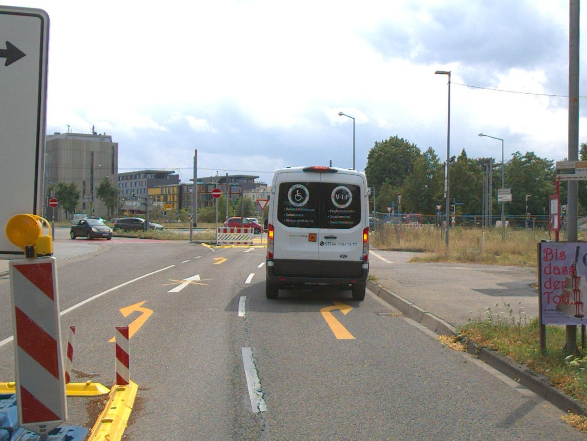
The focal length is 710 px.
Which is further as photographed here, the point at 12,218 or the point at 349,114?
the point at 349,114

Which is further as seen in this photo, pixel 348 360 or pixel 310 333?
pixel 310 333

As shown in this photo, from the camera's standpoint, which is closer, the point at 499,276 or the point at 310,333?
the point at 310,333

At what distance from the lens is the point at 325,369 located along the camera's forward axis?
7.59 m

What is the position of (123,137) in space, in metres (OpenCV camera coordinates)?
(-1.16, -0.55, 4.99)

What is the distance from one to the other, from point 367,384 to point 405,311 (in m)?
5.73

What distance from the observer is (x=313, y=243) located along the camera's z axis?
13009mm

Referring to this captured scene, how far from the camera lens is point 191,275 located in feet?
64.5

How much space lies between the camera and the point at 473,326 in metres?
9.35

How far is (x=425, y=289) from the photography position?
14.7m

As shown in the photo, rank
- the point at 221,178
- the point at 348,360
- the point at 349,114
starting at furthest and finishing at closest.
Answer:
1. the point at 349,114
2. the point at 221,178
3. the point at 348,360

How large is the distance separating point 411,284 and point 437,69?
14130 mm

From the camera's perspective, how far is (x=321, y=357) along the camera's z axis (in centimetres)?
820

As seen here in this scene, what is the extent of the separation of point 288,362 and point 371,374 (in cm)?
113

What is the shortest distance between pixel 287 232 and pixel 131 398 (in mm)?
6886

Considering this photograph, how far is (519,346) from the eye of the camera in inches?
309

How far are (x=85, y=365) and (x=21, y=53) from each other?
3964mm

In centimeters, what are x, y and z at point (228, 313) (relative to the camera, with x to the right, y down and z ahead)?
(-107, 147, 1199)

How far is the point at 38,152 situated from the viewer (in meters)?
4.87

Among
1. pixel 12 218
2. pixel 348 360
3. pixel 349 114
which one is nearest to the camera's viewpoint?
pixel 12 218

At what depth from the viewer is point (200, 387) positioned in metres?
6.50

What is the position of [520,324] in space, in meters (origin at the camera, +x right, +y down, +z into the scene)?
(2.88, 1.25, 8.89)

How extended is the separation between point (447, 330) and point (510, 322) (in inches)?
36.0
